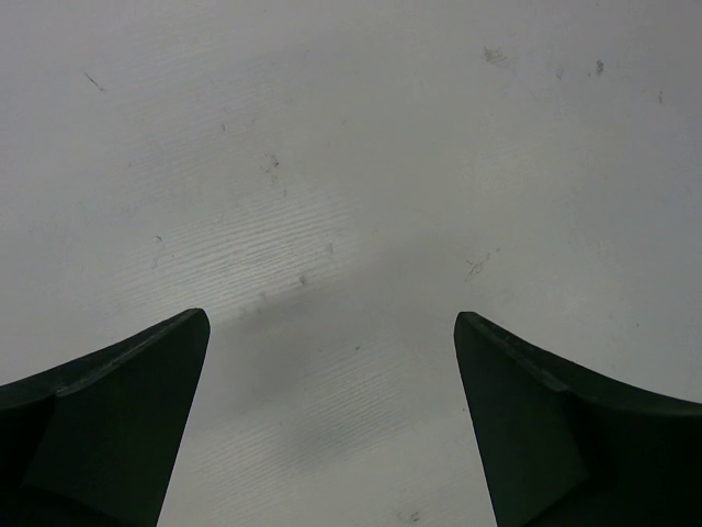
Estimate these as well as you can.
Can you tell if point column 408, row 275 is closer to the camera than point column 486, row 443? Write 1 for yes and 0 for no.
0
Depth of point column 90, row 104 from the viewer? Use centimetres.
28.9
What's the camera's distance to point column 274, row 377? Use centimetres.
30.0
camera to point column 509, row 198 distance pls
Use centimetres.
33.1
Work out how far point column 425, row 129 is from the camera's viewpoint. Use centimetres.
32.3
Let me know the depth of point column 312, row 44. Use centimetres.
31.3
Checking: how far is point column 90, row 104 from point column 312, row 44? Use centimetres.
16.0
